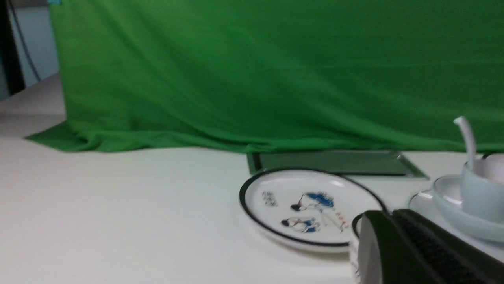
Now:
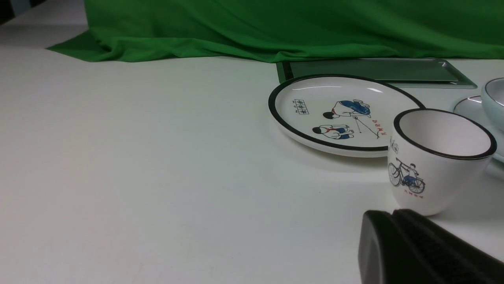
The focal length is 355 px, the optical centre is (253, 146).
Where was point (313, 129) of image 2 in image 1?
[282, 222]
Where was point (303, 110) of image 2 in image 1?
[272, 202]
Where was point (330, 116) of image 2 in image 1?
[298, 209]
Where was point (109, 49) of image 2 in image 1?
[86, 141]
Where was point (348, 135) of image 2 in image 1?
[314, 229]
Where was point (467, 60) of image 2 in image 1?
[419, 152]
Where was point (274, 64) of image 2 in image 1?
[244, 155]
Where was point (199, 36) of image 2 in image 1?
[175, 129]
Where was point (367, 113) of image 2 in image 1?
[332, 206]
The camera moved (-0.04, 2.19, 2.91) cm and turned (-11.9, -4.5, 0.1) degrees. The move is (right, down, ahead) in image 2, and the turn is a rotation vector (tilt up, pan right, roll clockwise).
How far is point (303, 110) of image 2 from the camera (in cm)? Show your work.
Same point in image 1: (272, 202)
Lens distortion: small
With the camera's turn undone = (272, 202) rotated by (11.9, 4.5, -0.1) degrees = (300, 128)
Parallax in y = 128 - 110 = 18 px
Pixels from centre = 128 - 146 = -18 px
Depth = (focal length * move down - pixels from centre * move ahead) / parallax = (355 * 2.19 - (-18) * 2.91) / 18 = (777.45 - (-52.38)) / 18 = 829.83 / 18 = 46.1 cm
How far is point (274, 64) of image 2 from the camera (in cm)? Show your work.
Same point in image 1: (244, 155)
Lens distortion: small
With the camera's turn undone = (244, 155) rotated by (11.9, 4.5, -0.1) degrees = (272, 80)
Parallax in y = 80 - 64 = 16 px
Pixels from centre = 80 - 146 = -66 px
Depth = (focal length * move down - pixels from centre * move ahead) / parallax = (355 * 2.19 - (-66) * 2.91) / 16 = (777.45 - (-192.06)) / 16 = 969.51 / 16 = 60.6 cm
